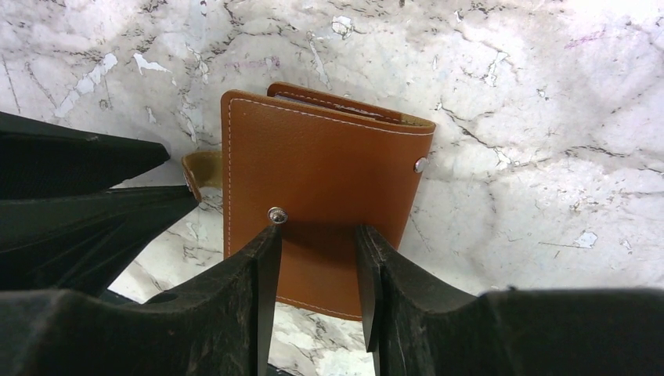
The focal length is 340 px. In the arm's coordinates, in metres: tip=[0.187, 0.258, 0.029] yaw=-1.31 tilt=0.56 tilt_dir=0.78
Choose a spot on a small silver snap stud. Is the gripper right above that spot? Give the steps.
Small silver snap stud: at (277, 215)
Where the gripper would land: (319, 230)
Gap right in the picture ~ -0.018 m
Gap up in the picture ~ 0.007 m
Picture right, in the arm's axes = (cos(yaw), sin(yaw)) = (cos(-1.31), sin(-1.31)) = (0.258, -0.966)
Picture up, in the arm's axes = (-sin(yaw), cos(yaw)) = (0.966, 0.258)
Move = gap right * picture right + gap up * picture up = -0.018 * (0.258, -0.966) + 0.007 * (0.966, 0.258) = (0.002, 0.019) m
Target = tip + move = (0.187, 0.258) + (0.002, 0.019) = (0.189, 0.277) m
Distance to move = sqrt(0.002**2 + 0.019**2) = 0.019 m
Lined up (within 0.02 m)? 0.019 < 0.02, so yes
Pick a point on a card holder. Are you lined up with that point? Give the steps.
Card holder: at (319, 157)
Where the gripper would land: (319, 230)
Gap right in the picture ~ 0.002 m
Gap up in the picture ~ 0.036 m
Picture right, in the arm's axes = (cos(yaw), sin(yaw)) = (cos(-1.31), sin(-1.31)) = (0.258, -0.966)
Picture up, in the arm's axes = (-sin(yaw), cos(yaw)) = (0.966, 0.258)
Move = gap right * picture right + gap up * picture up = 0.002 * (0.258, -0.966) + 0.036 * (0.966, 0.258) = (0.035, 0.007) m
Target = tip + move = (0.187, 0.258) + (0.035, 0.007) = (0.222, 0.265) m
Distance to move = sqrt(0.035**2 + 0.007**2) = 0.036 m
Lined up (within 0.02 m)? 0.036 >= 0.02, so no
